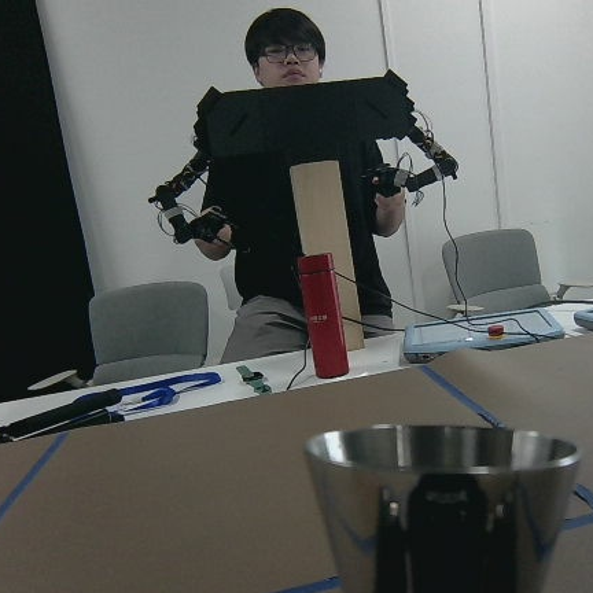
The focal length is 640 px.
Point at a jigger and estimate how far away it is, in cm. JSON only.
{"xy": [444, 515], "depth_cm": 18.9}
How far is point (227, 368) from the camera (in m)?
1.366
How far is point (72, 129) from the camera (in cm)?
230.8
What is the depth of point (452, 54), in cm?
260.1
